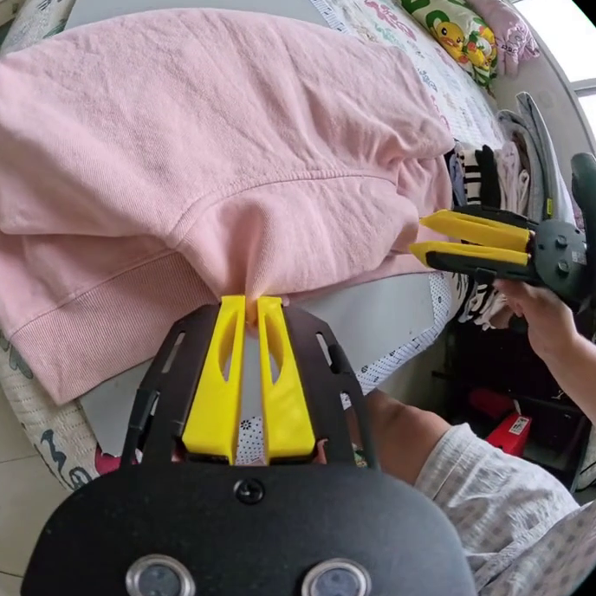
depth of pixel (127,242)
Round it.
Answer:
About 18 cm.
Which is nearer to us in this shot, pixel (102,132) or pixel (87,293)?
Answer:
Pixel (102,132).
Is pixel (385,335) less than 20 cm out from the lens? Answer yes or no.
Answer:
No.
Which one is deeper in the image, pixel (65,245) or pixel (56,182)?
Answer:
Pixel (65,245).
